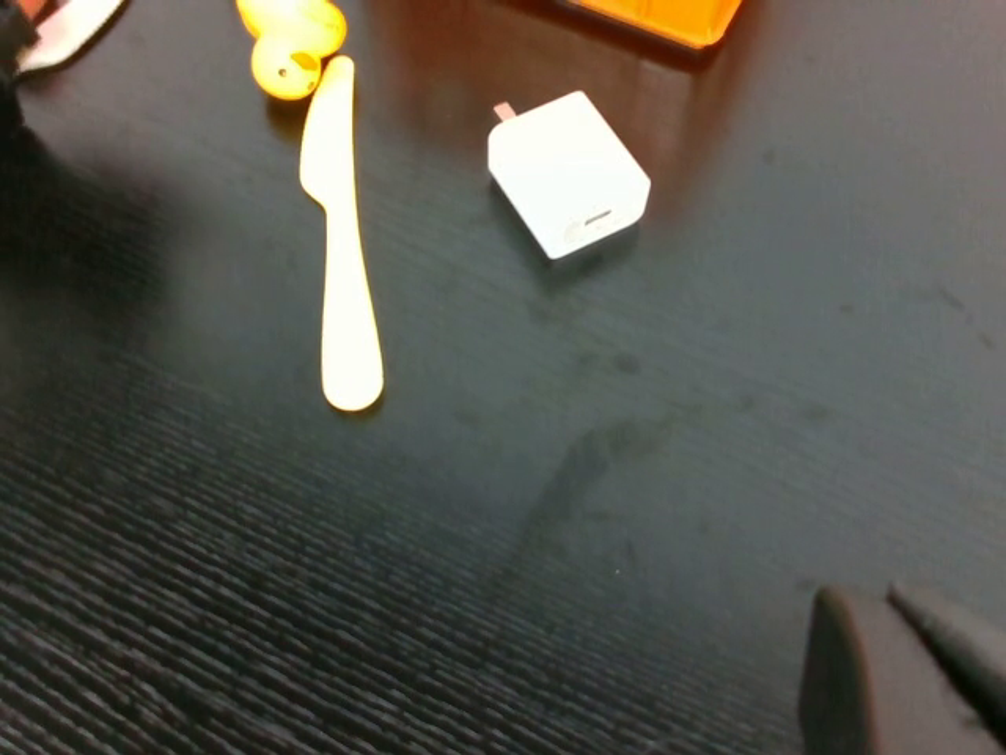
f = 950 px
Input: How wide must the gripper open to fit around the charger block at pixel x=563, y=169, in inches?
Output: That'd be about 1.9 inches.
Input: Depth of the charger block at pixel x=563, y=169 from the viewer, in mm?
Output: About 378 millimetres.
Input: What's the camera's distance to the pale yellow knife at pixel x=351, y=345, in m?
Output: Somewhere near 0.367 metres.
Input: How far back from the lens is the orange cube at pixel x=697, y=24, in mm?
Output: Its depth is about 430 millimetres.
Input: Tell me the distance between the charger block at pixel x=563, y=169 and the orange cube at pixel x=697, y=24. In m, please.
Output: Somewhere around 0.112 metres.
